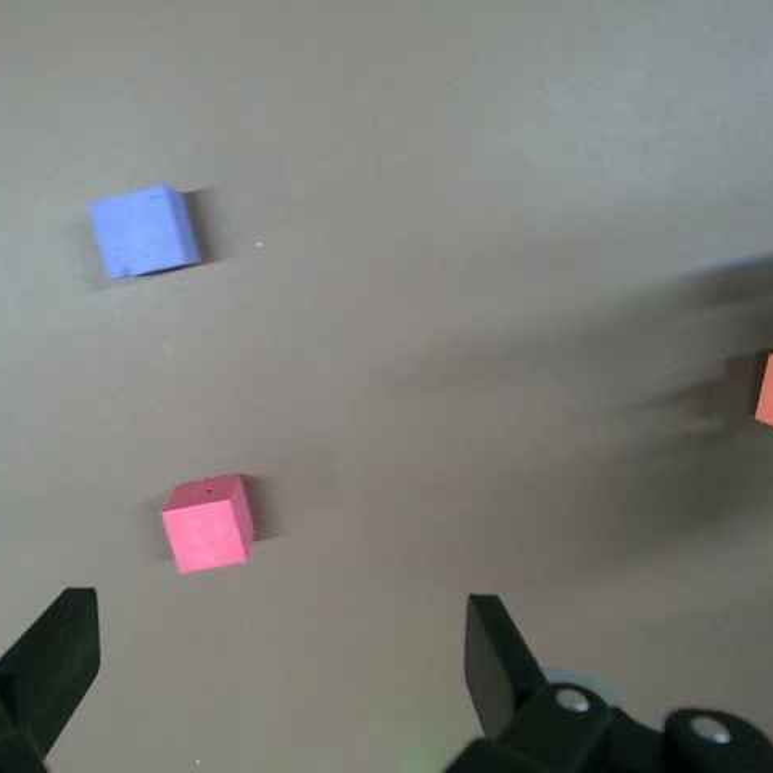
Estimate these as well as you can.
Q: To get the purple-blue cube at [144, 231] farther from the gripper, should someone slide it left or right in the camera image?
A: left
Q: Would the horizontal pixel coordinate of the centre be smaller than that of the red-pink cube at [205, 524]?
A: no
